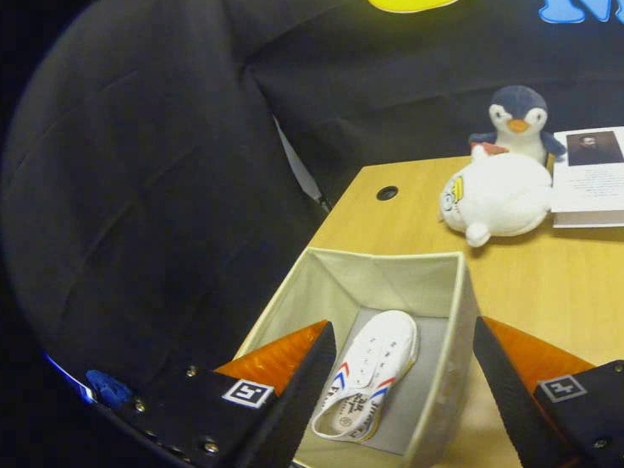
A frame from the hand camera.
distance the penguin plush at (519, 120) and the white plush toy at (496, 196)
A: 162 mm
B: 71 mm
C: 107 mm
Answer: A
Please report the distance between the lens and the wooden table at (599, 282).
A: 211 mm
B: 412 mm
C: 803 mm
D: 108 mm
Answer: A
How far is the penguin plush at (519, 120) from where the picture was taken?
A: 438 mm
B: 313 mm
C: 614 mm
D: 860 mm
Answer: B
